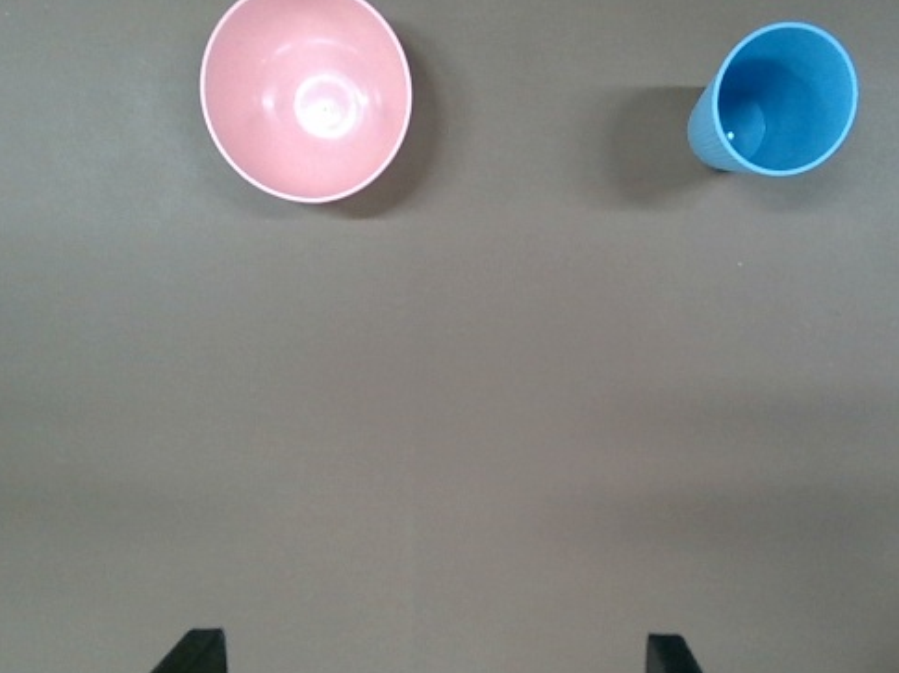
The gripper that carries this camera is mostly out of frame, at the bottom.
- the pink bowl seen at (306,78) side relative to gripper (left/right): Left
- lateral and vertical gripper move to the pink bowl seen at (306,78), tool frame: Left by 113 millimeters, up by 234 millimeters
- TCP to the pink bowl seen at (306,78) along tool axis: 359 millimeters
